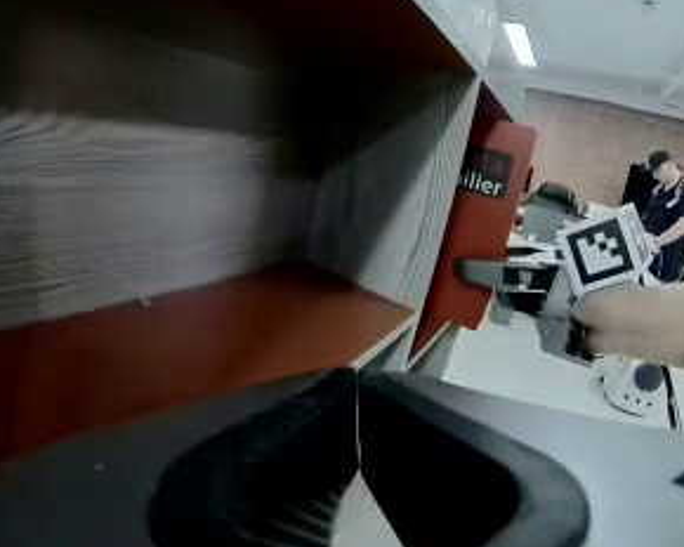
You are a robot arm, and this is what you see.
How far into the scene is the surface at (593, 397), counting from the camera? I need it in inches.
77.0 in from the camera.
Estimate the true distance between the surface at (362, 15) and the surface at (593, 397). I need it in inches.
The distance is about 100.4 in.
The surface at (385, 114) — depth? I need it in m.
About 0.286 m from the camera.
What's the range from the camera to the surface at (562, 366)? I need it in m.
Maybe 2.265 m.
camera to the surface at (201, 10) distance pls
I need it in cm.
Around 17.9 cm.
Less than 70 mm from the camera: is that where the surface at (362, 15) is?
no
